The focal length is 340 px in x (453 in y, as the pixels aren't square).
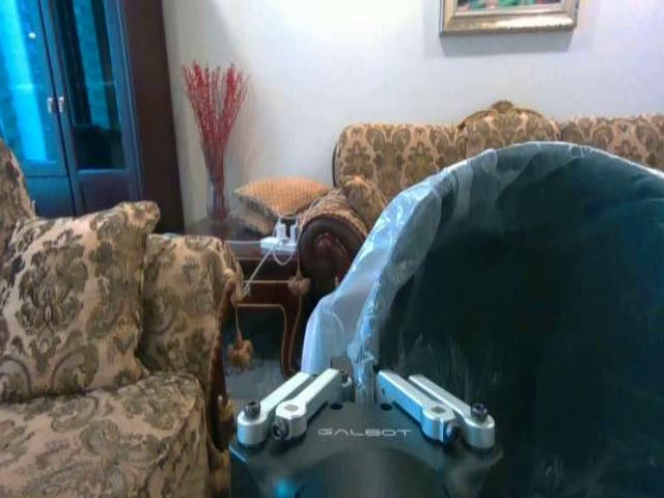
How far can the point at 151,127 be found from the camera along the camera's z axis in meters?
2.054

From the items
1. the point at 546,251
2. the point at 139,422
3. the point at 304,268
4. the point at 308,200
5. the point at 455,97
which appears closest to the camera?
the point at 546,251

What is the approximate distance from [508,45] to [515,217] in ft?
7.458

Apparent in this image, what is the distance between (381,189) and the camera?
191.2 cm

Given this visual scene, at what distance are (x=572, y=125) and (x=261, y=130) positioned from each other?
188.8cm

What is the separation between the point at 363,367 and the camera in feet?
0.532

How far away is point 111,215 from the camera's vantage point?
3.089ft

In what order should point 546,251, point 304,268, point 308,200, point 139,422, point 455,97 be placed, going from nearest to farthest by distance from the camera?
point 546,251
point 139,422
point 304,268
point 308,200
point 455,97

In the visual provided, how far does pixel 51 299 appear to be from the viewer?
844 millimetres

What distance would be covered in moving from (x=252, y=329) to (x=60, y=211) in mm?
1402

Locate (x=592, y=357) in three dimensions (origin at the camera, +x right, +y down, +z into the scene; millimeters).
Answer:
(193, 61, 250)

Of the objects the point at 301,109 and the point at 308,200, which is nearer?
the point at 308,200

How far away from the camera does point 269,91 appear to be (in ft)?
7.288

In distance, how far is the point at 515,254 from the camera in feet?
0.817

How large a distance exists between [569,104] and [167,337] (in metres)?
2.423

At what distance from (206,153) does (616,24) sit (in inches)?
101.23

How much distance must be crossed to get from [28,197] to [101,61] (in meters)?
1.123

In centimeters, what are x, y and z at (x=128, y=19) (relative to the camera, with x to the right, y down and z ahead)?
(-118.3, -97.9, 185.1)

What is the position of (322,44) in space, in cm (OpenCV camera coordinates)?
(-10.3, -100.7, 214.8)

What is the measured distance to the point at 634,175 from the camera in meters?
0.202

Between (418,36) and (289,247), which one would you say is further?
(418,36)

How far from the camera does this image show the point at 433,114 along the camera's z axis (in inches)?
85.29

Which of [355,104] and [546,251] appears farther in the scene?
[355,104]
